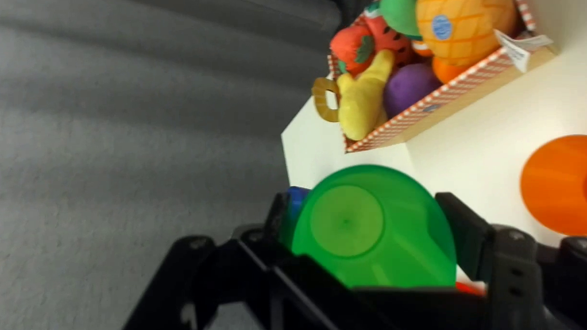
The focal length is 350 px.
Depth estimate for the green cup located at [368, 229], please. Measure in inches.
Depth: 6.2 in.
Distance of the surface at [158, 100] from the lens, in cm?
Its depth is about 122.6 cm.
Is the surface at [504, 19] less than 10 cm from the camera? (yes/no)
No
